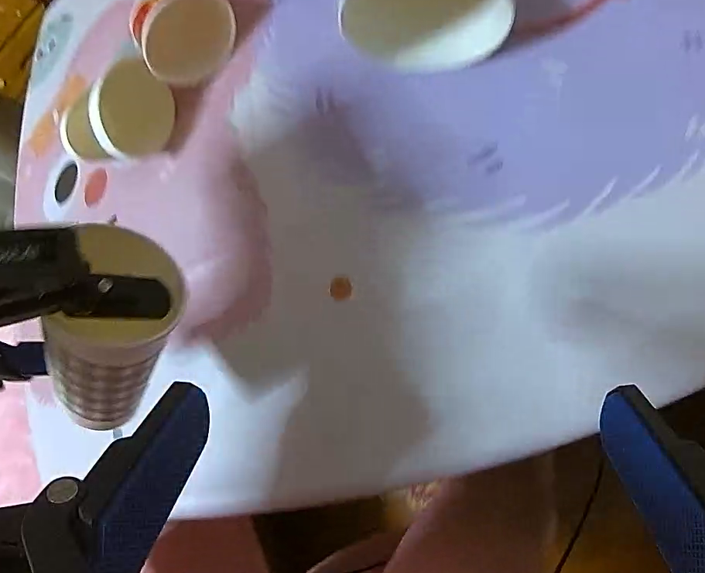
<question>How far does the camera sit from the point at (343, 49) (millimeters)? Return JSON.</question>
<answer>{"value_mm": 297}</answer>
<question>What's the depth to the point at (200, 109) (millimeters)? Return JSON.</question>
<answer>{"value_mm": 345}</answer>
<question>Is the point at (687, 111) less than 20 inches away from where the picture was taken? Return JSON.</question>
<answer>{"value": true}</answer>
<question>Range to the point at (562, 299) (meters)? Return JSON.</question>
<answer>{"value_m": 0.222}</answer>
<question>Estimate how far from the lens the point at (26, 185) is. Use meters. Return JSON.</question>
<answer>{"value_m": 0.467}</answer>
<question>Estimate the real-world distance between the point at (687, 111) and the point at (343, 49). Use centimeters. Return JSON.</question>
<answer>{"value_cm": 22.5}</answer>
